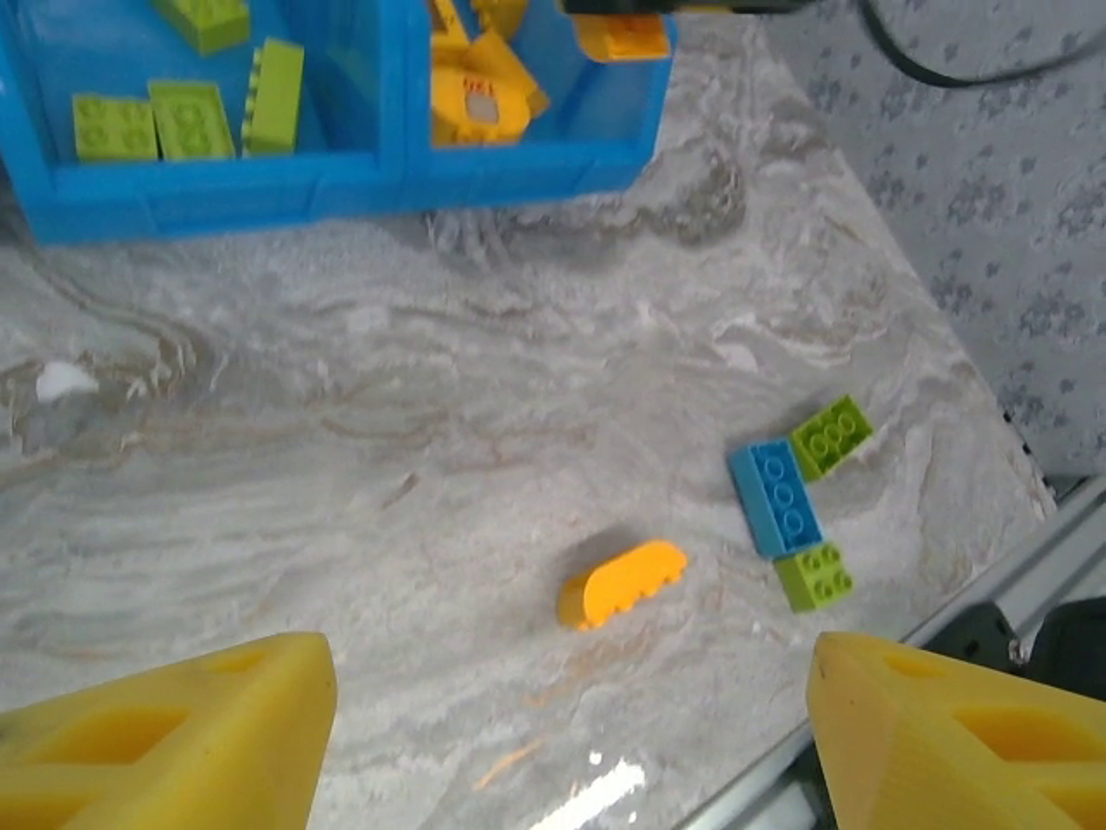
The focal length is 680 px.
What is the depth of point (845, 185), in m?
0.566
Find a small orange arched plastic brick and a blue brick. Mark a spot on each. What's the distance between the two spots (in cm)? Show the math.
Small orange arched plastic brick: at (600, 592), depth ≈ 31.1 cm
Blue brick: at (766, 474), depth ≈ 38.8 cm
Difference in the image plane ≈ 11.0 cm
Depth difference = 38.8 - 31.1 = 7.7 cm
Distance = sqrt(difference in the image plane^2 + depth difference^2) = sqrt(11.0^2 + 7.7^2) = 13.4 cm
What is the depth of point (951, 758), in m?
0.060
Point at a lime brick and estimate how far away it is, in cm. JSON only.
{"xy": [113, 128], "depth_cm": 30.8}
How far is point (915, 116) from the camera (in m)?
0.600
